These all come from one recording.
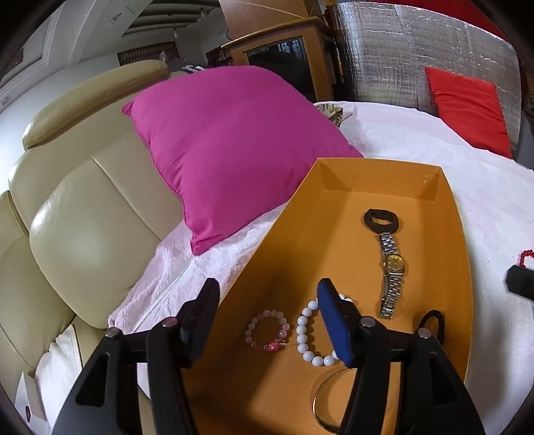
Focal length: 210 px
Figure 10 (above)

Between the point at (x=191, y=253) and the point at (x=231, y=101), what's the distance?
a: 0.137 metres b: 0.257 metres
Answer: b
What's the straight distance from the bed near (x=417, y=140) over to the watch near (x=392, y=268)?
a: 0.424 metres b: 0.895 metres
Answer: a
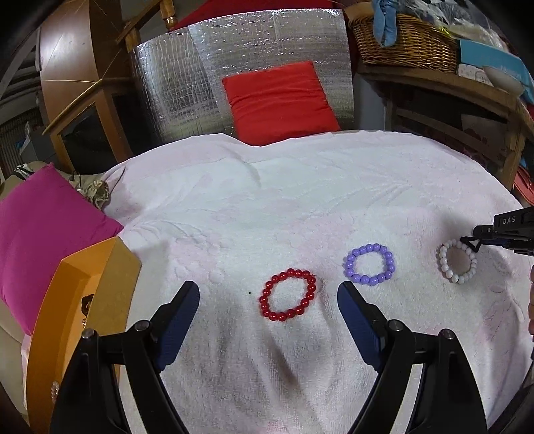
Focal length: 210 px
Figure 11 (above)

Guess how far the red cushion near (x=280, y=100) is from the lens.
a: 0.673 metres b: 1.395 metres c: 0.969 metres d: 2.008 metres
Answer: a
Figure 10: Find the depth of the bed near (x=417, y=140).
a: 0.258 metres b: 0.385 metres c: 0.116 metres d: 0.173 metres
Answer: b
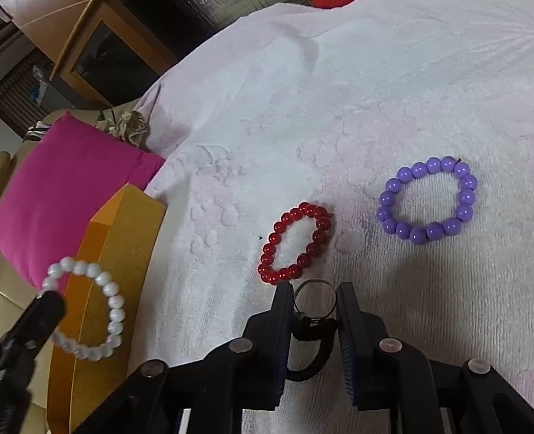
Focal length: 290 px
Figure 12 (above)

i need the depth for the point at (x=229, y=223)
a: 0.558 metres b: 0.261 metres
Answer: b
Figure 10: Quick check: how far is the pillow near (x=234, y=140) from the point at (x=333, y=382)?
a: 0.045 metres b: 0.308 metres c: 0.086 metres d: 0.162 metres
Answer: b
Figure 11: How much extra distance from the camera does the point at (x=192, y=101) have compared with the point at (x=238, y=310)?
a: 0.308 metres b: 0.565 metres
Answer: b
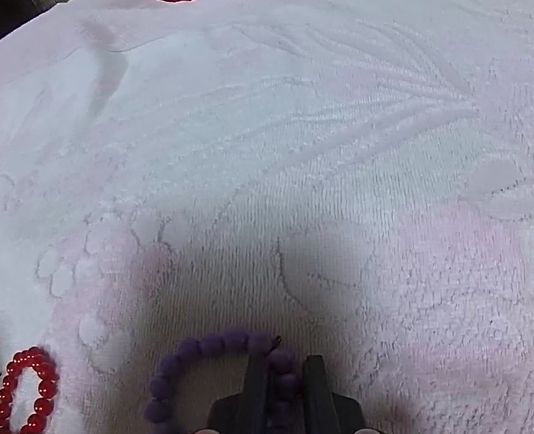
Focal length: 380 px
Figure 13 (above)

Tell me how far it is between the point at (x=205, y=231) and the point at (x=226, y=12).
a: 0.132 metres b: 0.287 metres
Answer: b
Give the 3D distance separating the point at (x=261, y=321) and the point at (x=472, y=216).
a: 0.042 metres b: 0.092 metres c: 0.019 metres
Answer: b
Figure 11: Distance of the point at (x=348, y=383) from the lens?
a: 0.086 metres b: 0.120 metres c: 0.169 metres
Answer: b
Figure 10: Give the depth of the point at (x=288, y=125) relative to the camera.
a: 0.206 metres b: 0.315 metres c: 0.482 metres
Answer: b
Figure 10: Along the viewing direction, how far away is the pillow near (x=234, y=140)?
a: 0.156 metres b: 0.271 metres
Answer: b
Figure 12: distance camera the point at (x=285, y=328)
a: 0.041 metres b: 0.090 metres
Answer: b
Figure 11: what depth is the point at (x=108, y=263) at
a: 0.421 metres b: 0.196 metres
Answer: b
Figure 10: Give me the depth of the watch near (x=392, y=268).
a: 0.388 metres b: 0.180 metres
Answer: b
